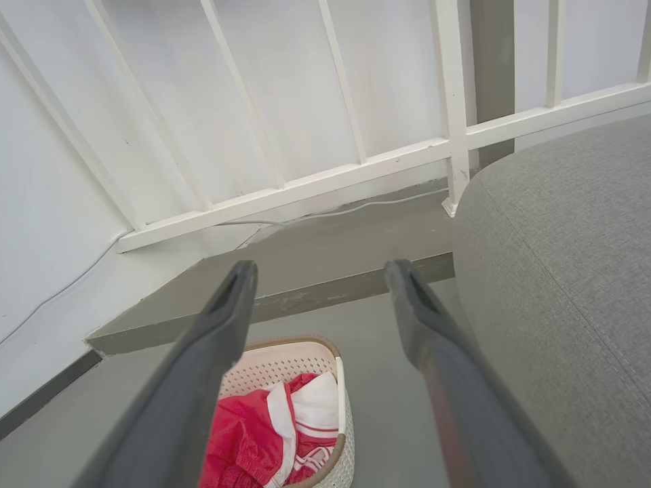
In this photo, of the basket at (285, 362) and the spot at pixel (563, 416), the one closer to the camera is the spot at pixel (563, 416).
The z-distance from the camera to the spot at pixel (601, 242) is 27.6 cm.
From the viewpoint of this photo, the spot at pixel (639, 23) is 66.1 cm away.
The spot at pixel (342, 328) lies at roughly 72.4 cm from the camera.
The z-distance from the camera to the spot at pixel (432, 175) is 98.0 cm.
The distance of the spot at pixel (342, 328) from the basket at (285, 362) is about 18.1 cm.
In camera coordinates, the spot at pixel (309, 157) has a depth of 100.6 cm.
